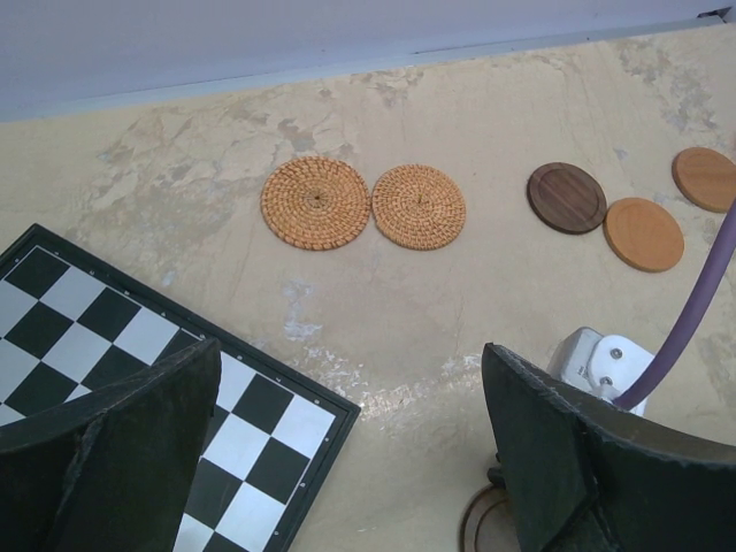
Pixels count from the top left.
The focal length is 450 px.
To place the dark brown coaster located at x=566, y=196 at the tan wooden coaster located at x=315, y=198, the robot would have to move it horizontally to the left in the image.
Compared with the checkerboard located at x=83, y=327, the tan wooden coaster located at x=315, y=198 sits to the right in the photo.
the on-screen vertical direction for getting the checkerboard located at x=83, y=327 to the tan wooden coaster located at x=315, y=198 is up
